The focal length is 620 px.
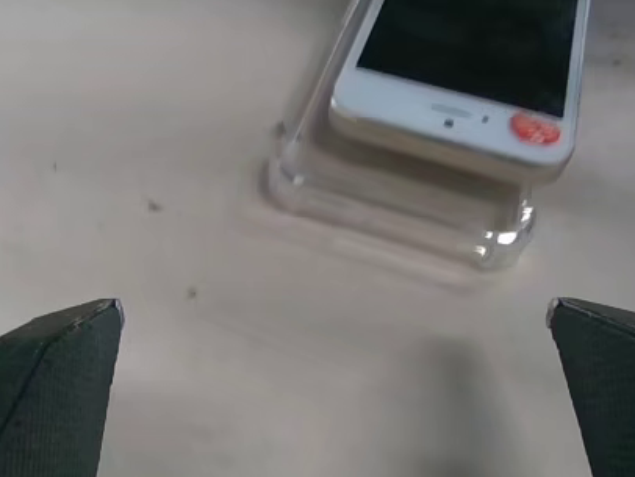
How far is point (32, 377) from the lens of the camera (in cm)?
6.6

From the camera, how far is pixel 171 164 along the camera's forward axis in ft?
0.486

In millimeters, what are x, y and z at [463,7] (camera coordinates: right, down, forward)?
(38, -61, 170)

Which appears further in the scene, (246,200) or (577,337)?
(246,200)

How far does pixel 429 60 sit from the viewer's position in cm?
15.6

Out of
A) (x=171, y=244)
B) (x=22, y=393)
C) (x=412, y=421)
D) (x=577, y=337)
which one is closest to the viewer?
(x=22, y=393)

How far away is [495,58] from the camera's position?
0.158 metres

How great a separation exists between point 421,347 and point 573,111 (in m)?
0.068

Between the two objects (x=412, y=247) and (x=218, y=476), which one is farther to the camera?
(x=412, y=247)

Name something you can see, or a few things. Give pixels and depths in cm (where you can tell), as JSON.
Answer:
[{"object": "clear plastic phone case", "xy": [401, 199]}, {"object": "white smartphone", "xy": [469, 35], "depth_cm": 16.3}]

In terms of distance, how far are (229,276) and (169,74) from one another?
68 millimetres

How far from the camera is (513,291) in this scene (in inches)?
5.29

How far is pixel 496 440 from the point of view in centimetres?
11.1

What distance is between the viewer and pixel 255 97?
0.542ft

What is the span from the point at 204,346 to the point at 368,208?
2.02 inches

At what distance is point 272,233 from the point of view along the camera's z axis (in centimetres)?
13.8

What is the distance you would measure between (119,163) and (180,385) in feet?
0.200

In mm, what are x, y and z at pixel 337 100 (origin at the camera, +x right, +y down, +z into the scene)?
(4, -31, 145)
